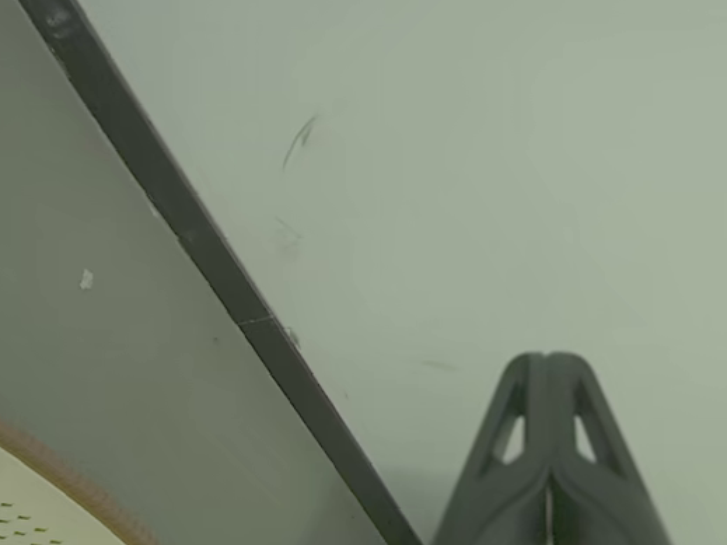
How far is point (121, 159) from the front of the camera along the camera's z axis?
651 millimetres

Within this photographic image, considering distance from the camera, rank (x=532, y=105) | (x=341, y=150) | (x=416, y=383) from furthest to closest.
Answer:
(x=416, y=383) > (x=341, y=150) > (x=532, y=105)

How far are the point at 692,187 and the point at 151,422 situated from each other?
0.483 meters

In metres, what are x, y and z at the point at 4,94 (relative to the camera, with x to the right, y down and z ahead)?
(-0.252, -0.129, 0.572)

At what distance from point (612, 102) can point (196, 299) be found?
419 millimetres

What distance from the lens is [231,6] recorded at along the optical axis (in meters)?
0.562

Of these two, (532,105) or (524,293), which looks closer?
(532,105)

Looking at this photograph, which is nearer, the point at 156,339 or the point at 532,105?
the point at 532,105

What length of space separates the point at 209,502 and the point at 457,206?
0.343 m

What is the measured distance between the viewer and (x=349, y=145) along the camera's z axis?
0.594 metres

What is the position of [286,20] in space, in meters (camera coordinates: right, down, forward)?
(-0.056, -0.192, 0.551)

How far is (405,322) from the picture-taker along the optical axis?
0.683m

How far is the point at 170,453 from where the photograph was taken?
0.634 m

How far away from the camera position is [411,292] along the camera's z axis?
2.165 ft

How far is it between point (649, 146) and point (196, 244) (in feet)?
1.394

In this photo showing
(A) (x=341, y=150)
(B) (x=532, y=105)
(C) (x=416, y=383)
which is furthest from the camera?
(C) (x=416, y=383)

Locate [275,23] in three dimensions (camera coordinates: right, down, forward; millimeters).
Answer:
(-64, -191, 556)

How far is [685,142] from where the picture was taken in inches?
18.96

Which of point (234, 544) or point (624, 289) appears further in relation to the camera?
point (234, 544)

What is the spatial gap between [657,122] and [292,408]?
0.489 meters

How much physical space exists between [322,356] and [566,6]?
17.23 inches

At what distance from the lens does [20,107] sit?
0.581m

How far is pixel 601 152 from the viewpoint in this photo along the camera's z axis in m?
0.511
